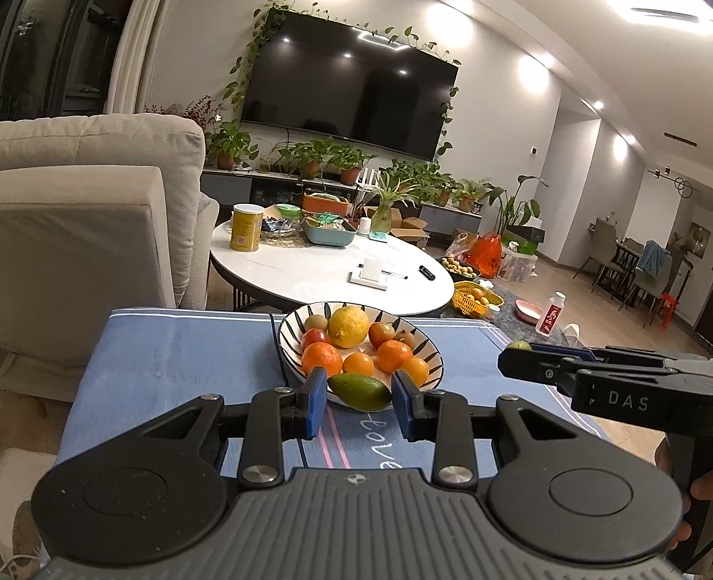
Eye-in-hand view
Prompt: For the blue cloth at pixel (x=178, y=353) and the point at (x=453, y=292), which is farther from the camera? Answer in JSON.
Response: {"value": "point at (x=453, y=292)"}

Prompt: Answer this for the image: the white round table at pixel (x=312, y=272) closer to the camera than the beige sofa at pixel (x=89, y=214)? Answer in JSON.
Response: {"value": false}

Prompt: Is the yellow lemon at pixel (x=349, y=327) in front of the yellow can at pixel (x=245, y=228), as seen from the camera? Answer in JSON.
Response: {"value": true}

